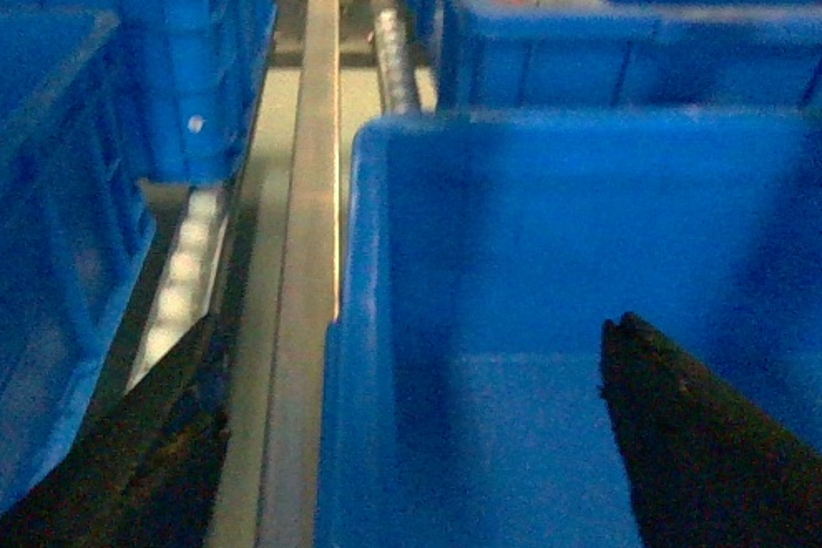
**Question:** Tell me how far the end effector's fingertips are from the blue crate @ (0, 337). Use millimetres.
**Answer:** Around 246 millimetres.

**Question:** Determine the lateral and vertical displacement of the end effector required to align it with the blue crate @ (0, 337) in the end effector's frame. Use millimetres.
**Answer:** 161 millimetres to the left; 127 millimetres down.

